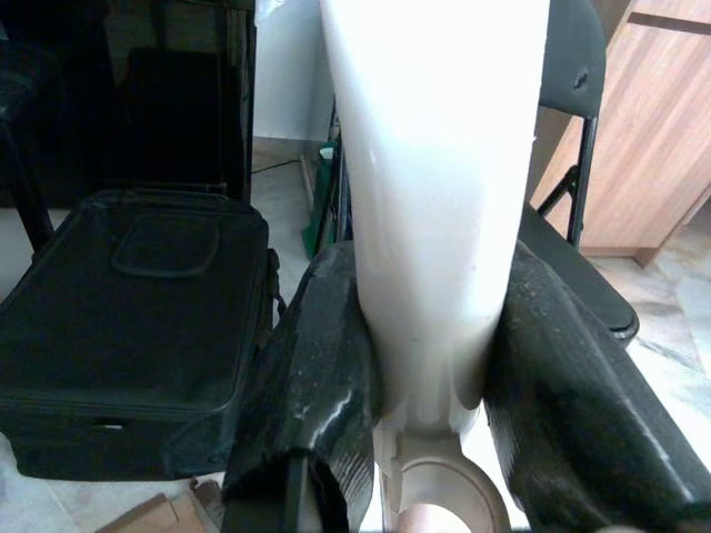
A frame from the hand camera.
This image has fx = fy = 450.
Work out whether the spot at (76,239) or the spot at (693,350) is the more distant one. spot at (693,350)
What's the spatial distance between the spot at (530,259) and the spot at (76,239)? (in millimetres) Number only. 887
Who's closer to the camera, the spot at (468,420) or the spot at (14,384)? spot at (468,420)
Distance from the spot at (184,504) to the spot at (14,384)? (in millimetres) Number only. 314
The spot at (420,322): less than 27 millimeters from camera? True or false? False
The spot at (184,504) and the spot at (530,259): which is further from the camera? spot at (184,504)
